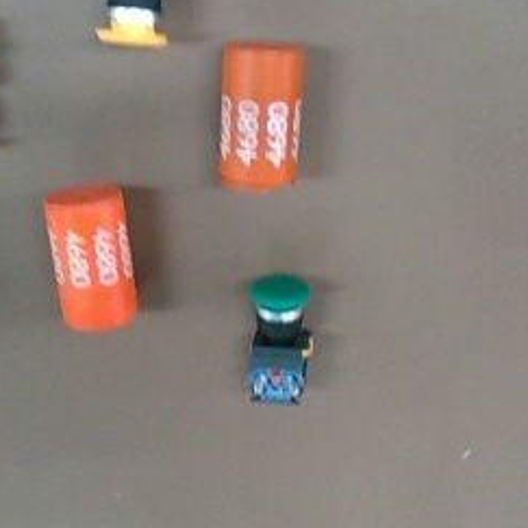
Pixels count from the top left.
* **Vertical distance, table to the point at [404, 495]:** 0 cm
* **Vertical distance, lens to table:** 50 cm
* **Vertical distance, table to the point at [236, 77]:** 3 cm
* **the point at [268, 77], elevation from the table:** 4 cm
